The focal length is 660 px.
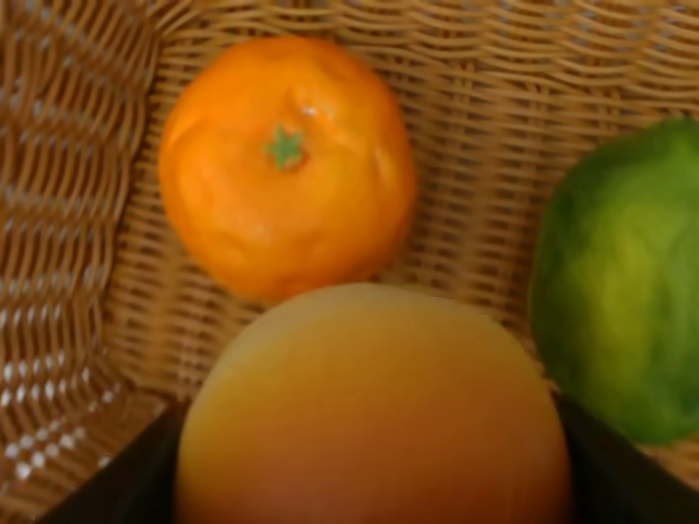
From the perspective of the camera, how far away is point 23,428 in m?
0.193

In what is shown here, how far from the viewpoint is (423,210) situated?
22.1 cm

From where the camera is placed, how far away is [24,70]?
190 millimetres

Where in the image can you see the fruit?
(371, 409)

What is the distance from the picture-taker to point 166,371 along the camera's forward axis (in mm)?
230

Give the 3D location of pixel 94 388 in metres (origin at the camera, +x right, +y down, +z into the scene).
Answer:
(-0.085, 0.041, 0.222)

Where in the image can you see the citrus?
(623, 278)

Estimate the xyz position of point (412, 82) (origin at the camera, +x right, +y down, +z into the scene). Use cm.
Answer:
(2.2, -6.3, 22.4)

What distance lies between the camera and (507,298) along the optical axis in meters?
0.217

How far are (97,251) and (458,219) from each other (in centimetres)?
12.3

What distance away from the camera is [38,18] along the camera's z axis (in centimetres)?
19.2

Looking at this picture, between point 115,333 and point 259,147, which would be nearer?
point 259,147

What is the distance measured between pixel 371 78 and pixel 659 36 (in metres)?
0.091

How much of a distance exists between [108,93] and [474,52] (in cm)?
12.2

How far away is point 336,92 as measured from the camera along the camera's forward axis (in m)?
0.183

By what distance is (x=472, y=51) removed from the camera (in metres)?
0.218

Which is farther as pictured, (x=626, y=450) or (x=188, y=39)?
(x=188, y=39)

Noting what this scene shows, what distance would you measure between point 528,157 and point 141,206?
0.443 ft

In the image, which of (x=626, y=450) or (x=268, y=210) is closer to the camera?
(x=626, y=450)
